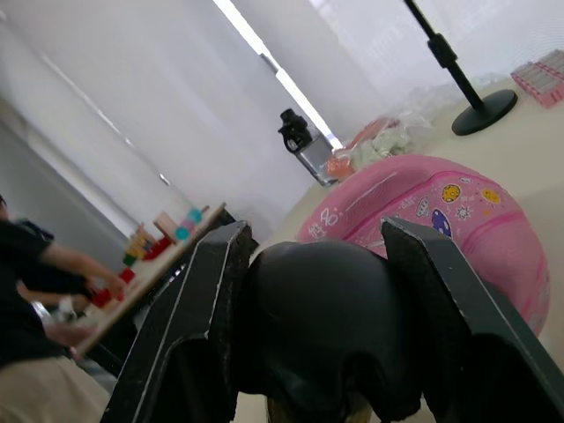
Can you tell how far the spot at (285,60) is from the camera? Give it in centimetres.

91.8 cm

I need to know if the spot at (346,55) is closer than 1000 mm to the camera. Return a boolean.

True

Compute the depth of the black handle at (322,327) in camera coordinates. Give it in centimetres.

6.3 cm

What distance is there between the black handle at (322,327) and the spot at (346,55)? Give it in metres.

0.833 m

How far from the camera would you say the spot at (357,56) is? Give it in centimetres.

77.8 cm

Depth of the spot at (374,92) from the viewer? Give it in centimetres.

81.1 cm

